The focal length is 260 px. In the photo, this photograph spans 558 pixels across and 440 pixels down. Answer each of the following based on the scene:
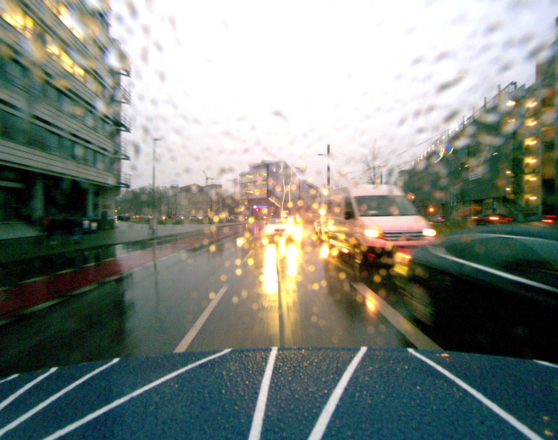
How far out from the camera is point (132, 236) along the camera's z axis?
67.2ft

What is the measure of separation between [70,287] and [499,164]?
62.3 m

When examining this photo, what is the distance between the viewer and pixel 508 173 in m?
48.5

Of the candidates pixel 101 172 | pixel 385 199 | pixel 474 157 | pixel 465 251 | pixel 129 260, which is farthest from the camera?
pixel 474 157

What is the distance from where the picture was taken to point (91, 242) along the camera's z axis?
16291 millimetres

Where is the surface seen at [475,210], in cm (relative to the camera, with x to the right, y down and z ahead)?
(4398, -208, 5960)

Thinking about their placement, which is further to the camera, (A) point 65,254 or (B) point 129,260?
(A) point 65,254

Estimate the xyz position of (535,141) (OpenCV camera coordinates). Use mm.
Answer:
(42390, -12928, 44002)

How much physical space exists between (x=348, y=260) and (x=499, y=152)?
57.0m

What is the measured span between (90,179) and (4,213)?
23.7 ft

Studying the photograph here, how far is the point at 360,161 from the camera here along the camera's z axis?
17.7 meters

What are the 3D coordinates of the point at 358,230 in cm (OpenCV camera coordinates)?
(230, 30, 774)

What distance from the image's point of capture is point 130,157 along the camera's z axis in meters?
30.2

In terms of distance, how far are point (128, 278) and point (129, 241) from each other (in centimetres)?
1137

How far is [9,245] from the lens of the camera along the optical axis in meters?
13.7

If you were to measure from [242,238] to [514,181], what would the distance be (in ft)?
180

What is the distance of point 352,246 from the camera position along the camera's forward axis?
8.05 meters

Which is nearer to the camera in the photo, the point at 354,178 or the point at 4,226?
the point at 4,226

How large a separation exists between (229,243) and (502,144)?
56.9 metres

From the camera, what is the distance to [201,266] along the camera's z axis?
342 inches

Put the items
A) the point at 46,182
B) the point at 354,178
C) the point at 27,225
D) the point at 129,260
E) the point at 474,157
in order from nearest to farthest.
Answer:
the point at 129,260 → the point at 27,225 → the point at 46,182 → the point at 354,178 → the point at 474,157

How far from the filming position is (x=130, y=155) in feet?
99.1

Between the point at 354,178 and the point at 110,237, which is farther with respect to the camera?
the point at 354,178
